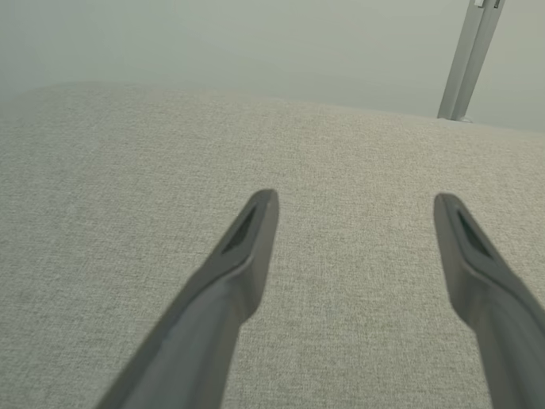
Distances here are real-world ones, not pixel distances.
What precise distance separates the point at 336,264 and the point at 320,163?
0.379ft

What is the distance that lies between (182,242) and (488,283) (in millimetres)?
218

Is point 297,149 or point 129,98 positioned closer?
point 297,149

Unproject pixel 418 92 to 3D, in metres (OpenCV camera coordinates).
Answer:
(0.289, -0.224, 0.727)

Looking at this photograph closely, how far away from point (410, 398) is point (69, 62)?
85.5cm

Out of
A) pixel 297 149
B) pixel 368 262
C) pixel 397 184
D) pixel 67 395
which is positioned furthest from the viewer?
pixel 297 149

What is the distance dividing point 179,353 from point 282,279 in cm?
17.7

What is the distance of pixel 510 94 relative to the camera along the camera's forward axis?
70.7cm

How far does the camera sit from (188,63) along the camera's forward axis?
766mm

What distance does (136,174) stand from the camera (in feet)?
1.056

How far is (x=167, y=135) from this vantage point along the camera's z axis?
1.223 ft

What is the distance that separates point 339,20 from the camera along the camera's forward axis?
67.3 cm

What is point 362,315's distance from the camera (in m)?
0.223

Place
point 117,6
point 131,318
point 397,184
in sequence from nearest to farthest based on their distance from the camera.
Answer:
point 131,318
point 397,184
point 117,6

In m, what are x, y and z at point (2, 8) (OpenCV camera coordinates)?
(-0.493, -0.361, 0.758)

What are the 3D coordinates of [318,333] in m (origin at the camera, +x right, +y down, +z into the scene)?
(0.026, 0.071, 0.216)

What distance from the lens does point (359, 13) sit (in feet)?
2.168

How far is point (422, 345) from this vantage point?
209 mm

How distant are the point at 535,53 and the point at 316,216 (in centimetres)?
66.9

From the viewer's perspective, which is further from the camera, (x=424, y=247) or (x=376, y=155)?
(x=376, y=155)

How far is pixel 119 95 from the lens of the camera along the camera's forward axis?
1.479 feet

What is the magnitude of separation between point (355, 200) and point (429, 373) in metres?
0.139
